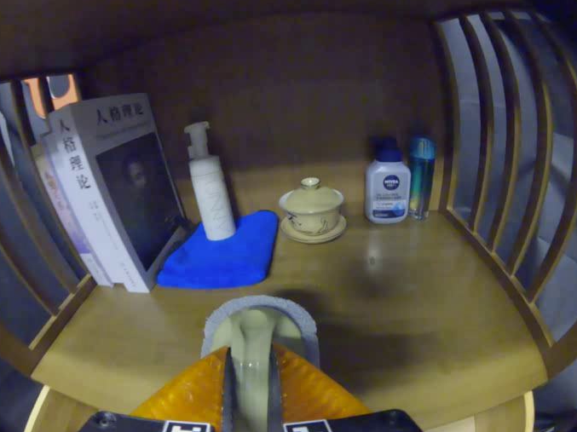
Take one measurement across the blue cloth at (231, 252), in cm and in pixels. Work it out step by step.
Actual size ≈ 14.6 cm
Edges: (161, 269), (274, 243)
Size in pixels = √((274 − 161)² + (269 − 243)²) = 116 px
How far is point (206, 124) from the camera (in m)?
0.33
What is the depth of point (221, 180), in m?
0.36
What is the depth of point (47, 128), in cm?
20.3
